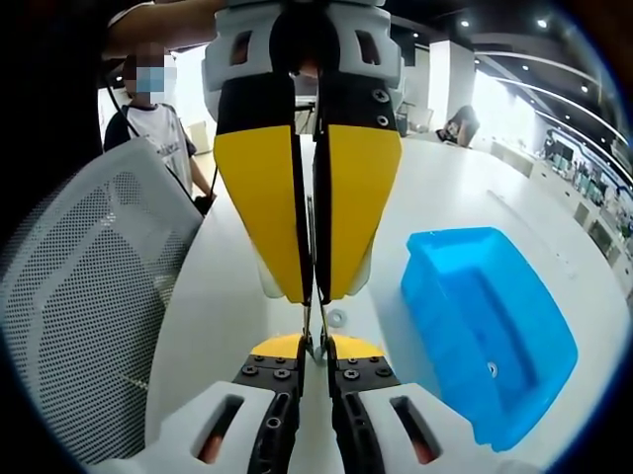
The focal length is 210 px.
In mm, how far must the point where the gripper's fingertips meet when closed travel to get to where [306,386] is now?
38

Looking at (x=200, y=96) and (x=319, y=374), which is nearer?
(x=319, y=374)

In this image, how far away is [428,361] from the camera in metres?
0.118

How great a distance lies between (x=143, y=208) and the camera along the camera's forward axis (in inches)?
7.10

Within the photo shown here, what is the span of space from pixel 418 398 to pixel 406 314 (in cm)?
11.2

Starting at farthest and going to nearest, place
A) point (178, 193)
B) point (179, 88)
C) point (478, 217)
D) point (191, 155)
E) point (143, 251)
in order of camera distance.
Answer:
point (179, 88), point (191, 155), point (478, 217), point (178, 193), point (143, 251)

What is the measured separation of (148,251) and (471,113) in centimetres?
239.2

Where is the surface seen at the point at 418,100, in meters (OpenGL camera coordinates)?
(1.794, 2.555, -2.833)

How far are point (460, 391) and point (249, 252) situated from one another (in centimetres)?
22.0

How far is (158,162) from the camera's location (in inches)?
7.83

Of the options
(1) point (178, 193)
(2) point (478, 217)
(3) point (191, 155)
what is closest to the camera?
(1) point (178, 193)

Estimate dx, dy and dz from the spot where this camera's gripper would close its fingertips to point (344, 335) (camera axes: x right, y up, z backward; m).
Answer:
(0.014, -0.007, -0.016)

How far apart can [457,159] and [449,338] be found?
2.172ft

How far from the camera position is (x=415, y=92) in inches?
108.42

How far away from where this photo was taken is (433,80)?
2509mm

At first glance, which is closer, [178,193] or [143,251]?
[143,251]

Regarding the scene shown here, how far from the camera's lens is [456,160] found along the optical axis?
53.3 centimetres

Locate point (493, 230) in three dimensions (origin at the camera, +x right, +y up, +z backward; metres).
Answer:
(0.174, 0.011, -0.156)

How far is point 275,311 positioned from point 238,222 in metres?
0.142

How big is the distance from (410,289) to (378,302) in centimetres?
2.9

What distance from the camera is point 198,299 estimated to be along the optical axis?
0.528 feet

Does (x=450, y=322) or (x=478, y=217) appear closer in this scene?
(x=450, y=322)

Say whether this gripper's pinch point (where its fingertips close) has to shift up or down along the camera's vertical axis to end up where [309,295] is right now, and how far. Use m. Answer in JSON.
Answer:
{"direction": "up", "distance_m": 0.047}

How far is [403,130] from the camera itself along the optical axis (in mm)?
2087

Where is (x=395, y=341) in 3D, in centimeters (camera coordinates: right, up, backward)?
(5.6, -7.4, -13.5)

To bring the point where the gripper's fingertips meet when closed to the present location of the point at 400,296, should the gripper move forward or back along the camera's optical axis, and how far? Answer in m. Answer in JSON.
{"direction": "forward", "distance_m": 0.041}

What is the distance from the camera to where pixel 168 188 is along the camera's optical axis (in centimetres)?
21.5
